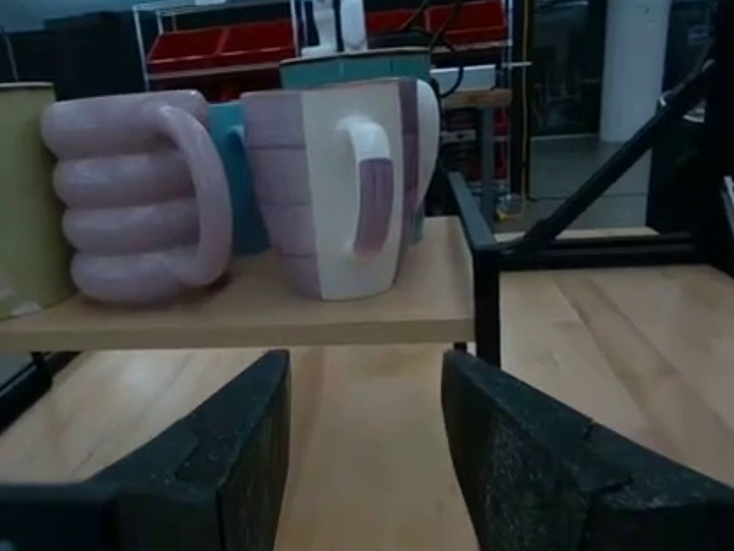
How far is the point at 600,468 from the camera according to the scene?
0.214 feet

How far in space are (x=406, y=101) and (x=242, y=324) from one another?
128 mm

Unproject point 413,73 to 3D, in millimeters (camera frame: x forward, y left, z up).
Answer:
(329, -26, 115)

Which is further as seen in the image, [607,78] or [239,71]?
[607,78]

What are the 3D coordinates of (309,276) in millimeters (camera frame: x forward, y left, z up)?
(283, 29, -1)

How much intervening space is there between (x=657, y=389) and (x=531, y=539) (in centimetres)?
44.9

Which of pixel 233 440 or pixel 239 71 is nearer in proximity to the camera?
pixel 233 440

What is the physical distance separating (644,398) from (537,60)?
4.91 m

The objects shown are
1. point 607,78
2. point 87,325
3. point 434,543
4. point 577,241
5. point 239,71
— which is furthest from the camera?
point 607,78

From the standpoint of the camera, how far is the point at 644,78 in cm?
487.9

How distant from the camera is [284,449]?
0.09 metres

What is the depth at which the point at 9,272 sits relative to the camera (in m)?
0.28

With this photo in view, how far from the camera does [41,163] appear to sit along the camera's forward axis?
0.28m

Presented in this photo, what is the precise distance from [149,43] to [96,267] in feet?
15.94

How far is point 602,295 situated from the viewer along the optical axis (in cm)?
66.2

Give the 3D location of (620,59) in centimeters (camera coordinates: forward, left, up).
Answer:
(485.7, -207.3, 177.9)

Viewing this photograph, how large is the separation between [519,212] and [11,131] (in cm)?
491.8

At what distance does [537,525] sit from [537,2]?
534.8 cm

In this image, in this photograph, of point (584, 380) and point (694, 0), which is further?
point (694, 0)

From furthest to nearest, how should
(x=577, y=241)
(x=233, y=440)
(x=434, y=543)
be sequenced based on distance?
1. (x=577, y=241)
2. (x=434, y=543)
3. (x=233, y=440)

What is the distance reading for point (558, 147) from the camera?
5.15 meters

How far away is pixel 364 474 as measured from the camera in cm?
38.3

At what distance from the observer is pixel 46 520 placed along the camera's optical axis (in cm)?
3.3
